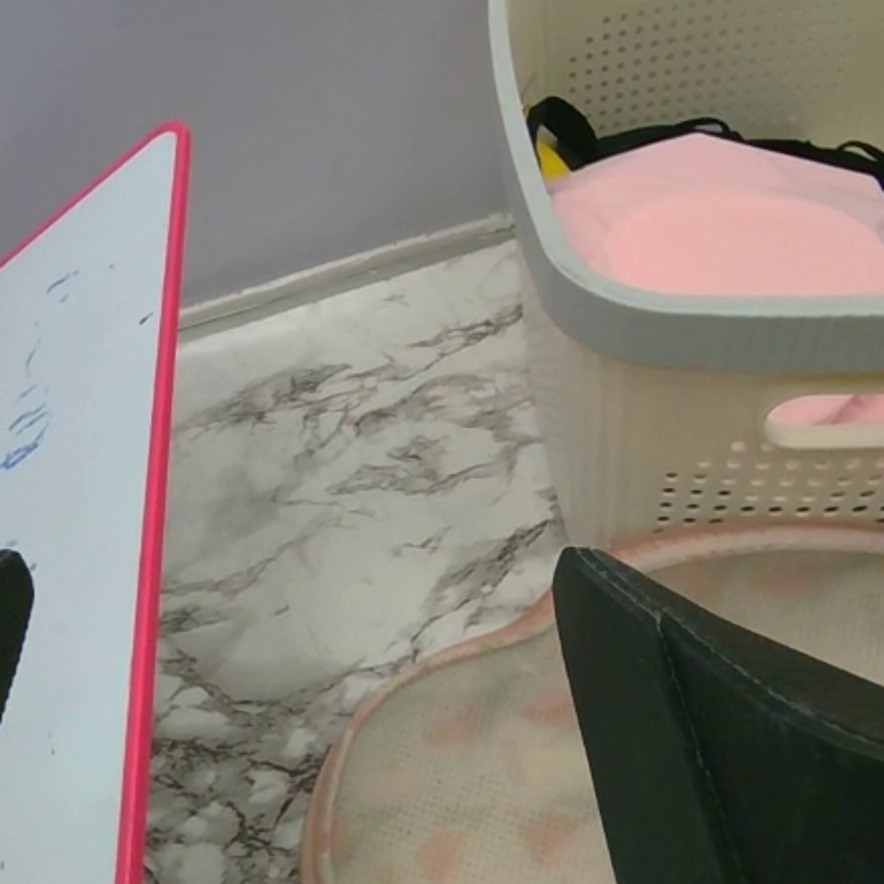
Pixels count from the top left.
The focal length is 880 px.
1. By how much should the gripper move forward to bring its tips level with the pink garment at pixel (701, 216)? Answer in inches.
9.7 inches
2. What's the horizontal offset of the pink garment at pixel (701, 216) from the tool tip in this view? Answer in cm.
right 17.2 centimetres
